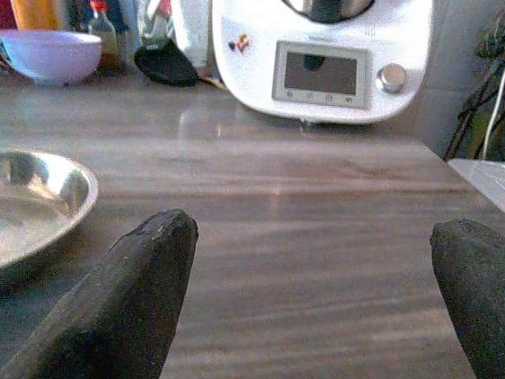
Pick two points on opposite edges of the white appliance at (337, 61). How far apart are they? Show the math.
Real size ≈ 27.0 cm
Opposite edges: (217, 61), (427, 61)
Size in the image = 427 - 217 = 210 px
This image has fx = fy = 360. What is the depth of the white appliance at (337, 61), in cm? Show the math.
Distance from the camera = focal length * real size / size in the image = 360 * 27.0 / 210 = 46.3 cm
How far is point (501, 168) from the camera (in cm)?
43.3
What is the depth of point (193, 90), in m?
0.589
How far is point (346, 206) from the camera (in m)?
0.294
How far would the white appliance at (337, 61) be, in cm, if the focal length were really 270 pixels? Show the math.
Distance from the camera = focal length * real size / size in the image = 270 * 27.0 / 210 = 34.7 cm
